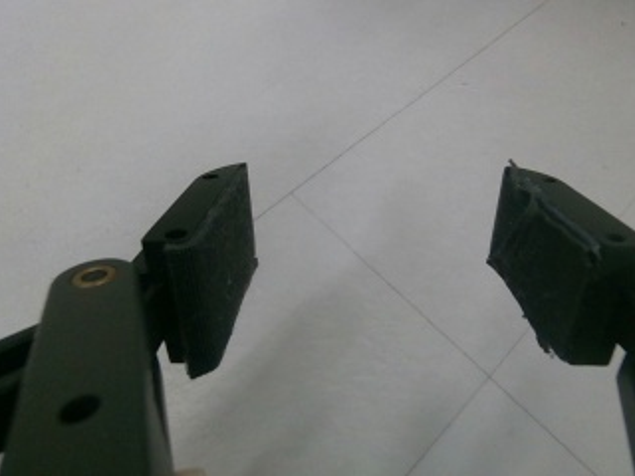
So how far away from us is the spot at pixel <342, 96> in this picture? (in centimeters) 18.7cm.
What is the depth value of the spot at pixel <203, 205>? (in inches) 3.5in.
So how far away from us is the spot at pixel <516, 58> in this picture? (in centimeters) 19.4cm.
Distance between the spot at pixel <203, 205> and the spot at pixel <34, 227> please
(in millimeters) 104mm.
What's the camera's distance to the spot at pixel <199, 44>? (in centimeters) 20.4cm.
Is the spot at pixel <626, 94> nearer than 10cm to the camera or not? No.
